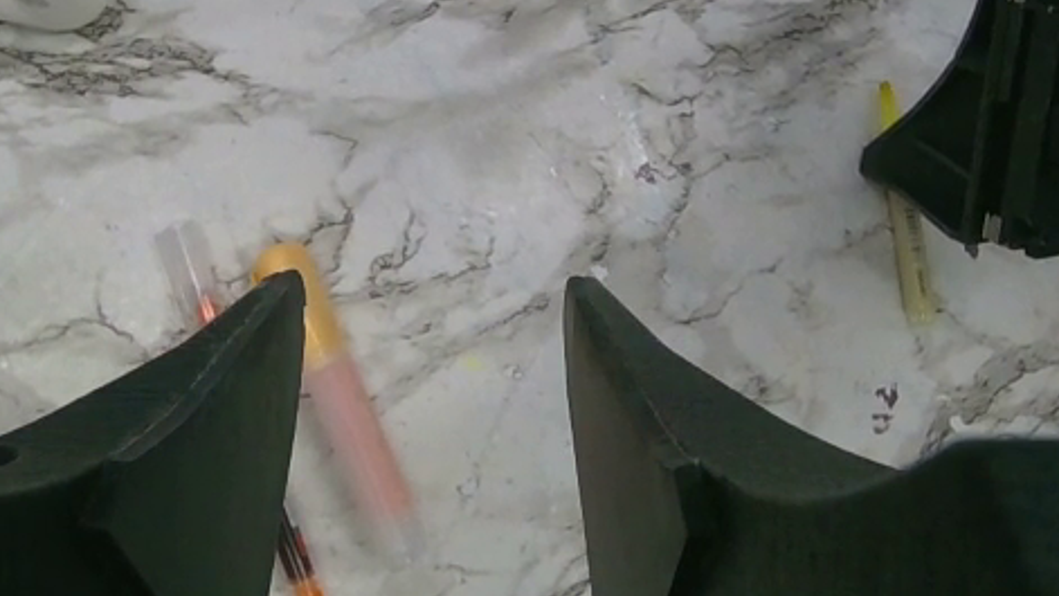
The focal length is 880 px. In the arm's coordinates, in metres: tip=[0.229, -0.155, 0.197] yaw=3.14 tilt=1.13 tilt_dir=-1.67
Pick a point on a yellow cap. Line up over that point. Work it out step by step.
Yellow cap: at (324, 331)
Spot straight below the gripper: (363, 354)
Offset right in the image: about -0.014 m
Offset up in the image: about 0.007 m
Image right, in the arm's axes = (cos(yaw), sin(yaw)) = (cos(3.14), sin(3.14)) = (-1.000, 0.002)
Image up, in the arm's axes = (-sin(yaw), cos(yaw)) = (-0.002, -1.000)
Move = offset right * image right + offset up * image up = -0.014 * (-1.000, 0.002) + 0.007 * (-0.002, -1.000) = (0.014, -0.007) m
Target = tip + move = (0.229, -0.155) + (0.014, -0.007) = (0.243, -0.162) m
Length of the move = sqrt(0.014^2 + (-0.007)^2) = 0.016 m
Lined up already (within 0.02 m)? 0.016 < 0.02, so yes
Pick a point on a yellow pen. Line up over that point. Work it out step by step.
Yellow pen: at (909, 246)
Spot straight below the gripper: (363, 354)
Offset right in the image: about 0.230 m
Offset up in the image: about 0.045 m
Image right, in the arm's axes = (cos(yaw), sin(yaw)) = (cos(3.14), sin(3.14)) = (-1.000, 0.002)
Image up, in the arm's axes = (-sin(yaw), cos(yaw)) = (-0.002, -1.000)
Move = offset right * image right + offset up * image up = 0.230 * (-1.000, 0.002) + 0.045 * (-0.002, -1.000) = (-0.230, -0.045) m
Target = tip + move = (0.229, -0.155) + (-0.230, -0.045) = (-0.001, -0.200) m
Length of the move = sqrt((-0.230)^2 + (-0.045)^2) = 0.234 m
Lined up already (within 0.02 m)? 0.234 >= 0.02, so no
